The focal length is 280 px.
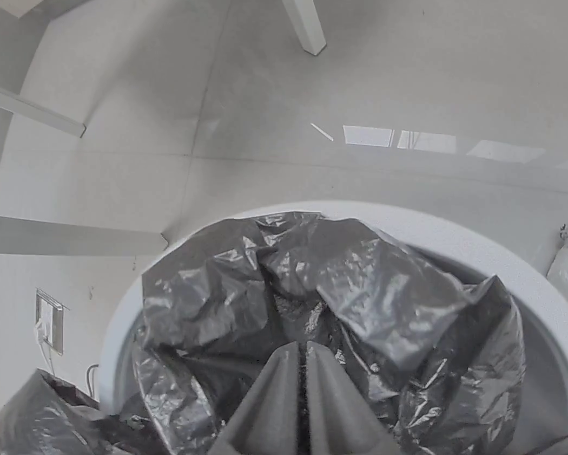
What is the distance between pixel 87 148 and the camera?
1.574 ft

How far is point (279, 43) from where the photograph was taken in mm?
366

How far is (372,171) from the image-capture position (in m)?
0.321

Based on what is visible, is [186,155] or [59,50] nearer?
[186,155]

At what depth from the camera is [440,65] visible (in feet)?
0.980

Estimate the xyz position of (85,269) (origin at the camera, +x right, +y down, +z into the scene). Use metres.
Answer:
(-0.358, 0.082, 0.446)

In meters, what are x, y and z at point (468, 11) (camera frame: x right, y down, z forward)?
(0.269, -0.308, 0.284)

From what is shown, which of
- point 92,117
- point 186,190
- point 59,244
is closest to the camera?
point 59,244

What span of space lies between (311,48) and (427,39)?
0.163 meters

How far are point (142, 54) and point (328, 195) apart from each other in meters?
0.461

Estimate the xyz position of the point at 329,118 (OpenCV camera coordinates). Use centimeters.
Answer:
(5.8, -13.9, 33.9)

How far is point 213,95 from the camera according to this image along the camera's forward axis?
393mm

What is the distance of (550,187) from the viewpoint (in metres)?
0.256

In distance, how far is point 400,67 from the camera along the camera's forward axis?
0.314 metres

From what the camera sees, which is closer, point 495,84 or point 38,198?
point 495,84

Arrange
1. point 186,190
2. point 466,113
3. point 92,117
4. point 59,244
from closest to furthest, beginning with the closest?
point 59,244 < point 466,113 < point 186,190 < point 92,117

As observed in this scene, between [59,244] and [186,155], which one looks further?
[186,155]

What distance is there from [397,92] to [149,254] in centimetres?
39.9

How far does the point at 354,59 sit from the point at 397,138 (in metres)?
0.129

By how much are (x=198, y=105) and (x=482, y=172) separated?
0.409 meters

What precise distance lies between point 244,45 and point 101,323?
51.5 centimetres

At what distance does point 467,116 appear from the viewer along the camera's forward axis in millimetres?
289

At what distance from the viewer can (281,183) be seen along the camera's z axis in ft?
1.150
